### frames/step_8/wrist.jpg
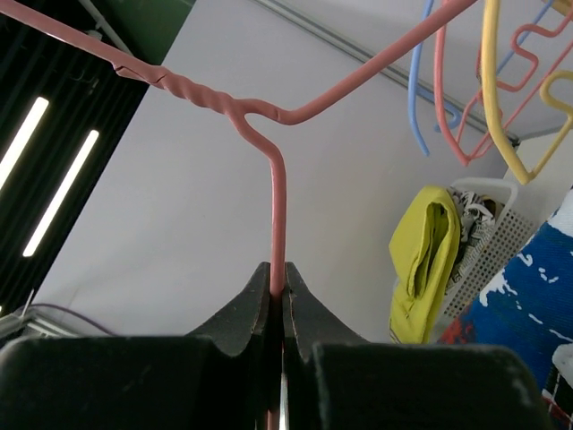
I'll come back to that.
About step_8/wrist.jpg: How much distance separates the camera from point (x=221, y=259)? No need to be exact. I'd say 94 centimeters.
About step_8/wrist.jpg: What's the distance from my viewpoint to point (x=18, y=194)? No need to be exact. It's 249 centimeters away.
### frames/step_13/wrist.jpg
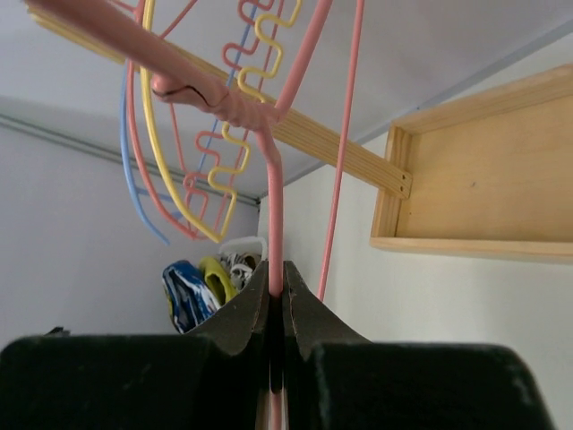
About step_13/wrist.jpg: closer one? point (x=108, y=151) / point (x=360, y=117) Point (x=360, y=117), by the look of it.
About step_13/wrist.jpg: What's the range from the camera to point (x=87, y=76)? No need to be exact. Roughly 68 centimeters from the viewpoint.
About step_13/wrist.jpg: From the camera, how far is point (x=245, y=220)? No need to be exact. That's 114 centimeters.
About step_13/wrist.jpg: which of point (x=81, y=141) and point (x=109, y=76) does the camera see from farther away The more distant is point (x=81, y=141).
